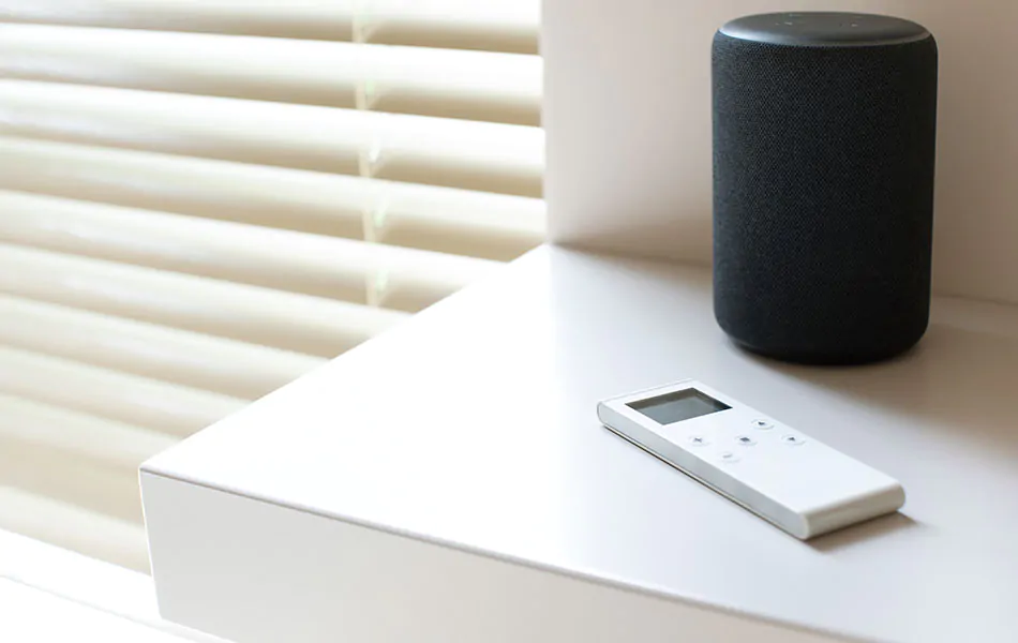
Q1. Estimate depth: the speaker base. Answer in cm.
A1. 83.8

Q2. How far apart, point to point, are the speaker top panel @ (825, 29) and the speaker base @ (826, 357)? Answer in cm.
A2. 14.7

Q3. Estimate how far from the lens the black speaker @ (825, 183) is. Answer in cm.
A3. 82.0

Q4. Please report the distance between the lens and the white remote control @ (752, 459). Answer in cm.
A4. 73.5

